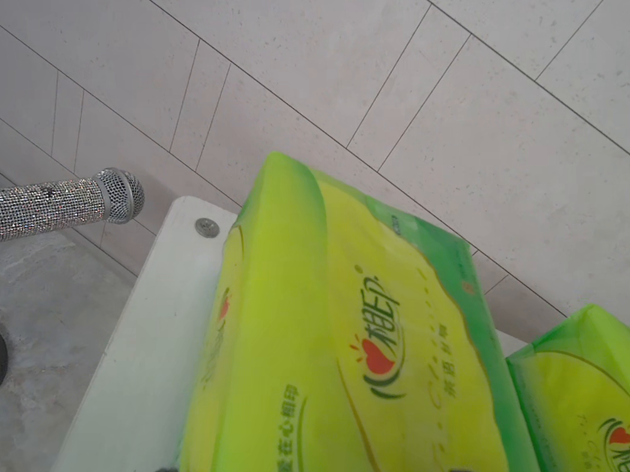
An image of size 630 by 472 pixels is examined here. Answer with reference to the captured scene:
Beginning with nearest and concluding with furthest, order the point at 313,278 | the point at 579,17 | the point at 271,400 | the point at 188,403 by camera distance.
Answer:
the point at 271,400
the point at 313,278
the point at 188,403
the point at 579,17

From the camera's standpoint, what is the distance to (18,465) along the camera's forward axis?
1.253 feet

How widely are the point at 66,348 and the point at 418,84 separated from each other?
0.47 metres

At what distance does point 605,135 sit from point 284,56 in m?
0.27

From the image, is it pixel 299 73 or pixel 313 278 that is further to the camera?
pixel 299 73

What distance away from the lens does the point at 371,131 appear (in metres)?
0.38

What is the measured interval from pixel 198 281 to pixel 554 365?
0.594 ft

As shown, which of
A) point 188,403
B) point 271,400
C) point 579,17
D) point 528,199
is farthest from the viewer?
point 528,199

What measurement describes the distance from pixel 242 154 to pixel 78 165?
26.3 cm

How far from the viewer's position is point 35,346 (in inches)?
18.15

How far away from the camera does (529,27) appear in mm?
304

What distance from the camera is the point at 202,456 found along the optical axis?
0.08 m

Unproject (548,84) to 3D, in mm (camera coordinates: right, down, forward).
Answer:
(177, -106, 315)

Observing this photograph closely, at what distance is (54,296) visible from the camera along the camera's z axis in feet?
1.67

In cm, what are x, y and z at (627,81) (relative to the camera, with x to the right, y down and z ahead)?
(22.3, -10.2, 29.6)

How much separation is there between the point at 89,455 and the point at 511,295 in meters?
0.39

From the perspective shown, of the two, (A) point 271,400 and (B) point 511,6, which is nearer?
(A) point 271,400

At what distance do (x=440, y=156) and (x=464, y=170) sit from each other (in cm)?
2.4

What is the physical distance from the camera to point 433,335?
122 millimetres

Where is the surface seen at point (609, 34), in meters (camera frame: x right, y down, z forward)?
(0.204, -0.129, 0.289)

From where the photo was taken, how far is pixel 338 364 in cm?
9.8

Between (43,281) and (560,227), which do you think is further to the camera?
(43,281)

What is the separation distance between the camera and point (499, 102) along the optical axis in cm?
33.2
